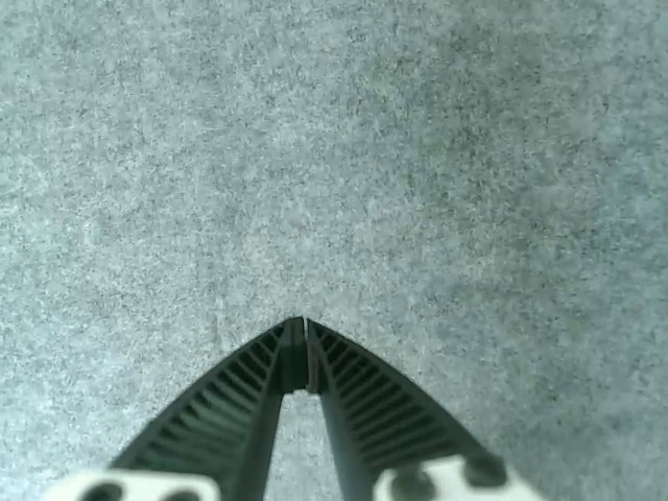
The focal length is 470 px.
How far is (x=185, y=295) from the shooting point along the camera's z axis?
0.866 ft

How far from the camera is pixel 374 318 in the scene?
0.850 ft

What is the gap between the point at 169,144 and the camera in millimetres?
255

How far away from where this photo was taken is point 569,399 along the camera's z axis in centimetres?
25.7

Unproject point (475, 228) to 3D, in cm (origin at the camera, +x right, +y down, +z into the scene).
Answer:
(7.6, -1.2, 25.0)

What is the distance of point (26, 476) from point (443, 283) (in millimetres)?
271

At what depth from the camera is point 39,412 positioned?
27.7 centimetres

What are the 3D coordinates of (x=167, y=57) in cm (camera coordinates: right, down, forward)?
(-8.7, -10.2, 25.1)

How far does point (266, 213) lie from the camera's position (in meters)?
0.256

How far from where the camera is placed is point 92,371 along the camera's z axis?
27.2 centimetres

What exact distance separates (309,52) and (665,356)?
0.248 metres

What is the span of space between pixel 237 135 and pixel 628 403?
25.6 centimetres

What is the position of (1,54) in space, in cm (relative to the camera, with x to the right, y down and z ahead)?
(-18.1, -10.7, 25.6)

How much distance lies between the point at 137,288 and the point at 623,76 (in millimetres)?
280

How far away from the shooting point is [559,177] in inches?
9.66

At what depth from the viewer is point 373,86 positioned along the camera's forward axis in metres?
0.246

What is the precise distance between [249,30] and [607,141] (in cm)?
19.3

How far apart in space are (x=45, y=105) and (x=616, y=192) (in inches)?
12.11
